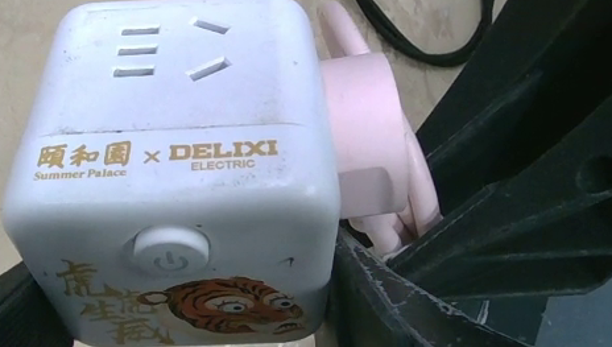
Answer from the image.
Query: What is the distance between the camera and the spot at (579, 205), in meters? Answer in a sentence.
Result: The camera is separated from the spot at (579, 205) by 0.143 meters.
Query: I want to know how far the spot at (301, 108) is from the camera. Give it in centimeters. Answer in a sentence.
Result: The distance between the lens and the spot at (301, 108) is 9.7 centimeters.
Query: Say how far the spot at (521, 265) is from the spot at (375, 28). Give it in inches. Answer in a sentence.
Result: The direct distance between the spot at (521, 265) and the spot at (375, 28) works out to 11.9 inches.
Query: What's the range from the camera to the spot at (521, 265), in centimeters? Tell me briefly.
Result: The spot at (521, 265) is at a depth of 17.7 centimeters.
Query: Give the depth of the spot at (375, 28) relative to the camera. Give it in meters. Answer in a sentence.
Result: The estimated depth of the spot at (375, 28) from the camera is 0.444 meters.
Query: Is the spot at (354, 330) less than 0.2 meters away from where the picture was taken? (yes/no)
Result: Yes
